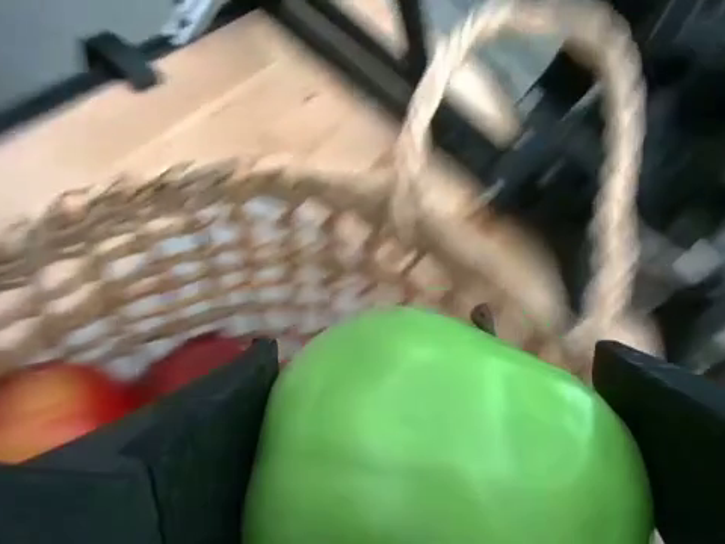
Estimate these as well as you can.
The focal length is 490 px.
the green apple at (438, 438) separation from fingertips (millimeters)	36
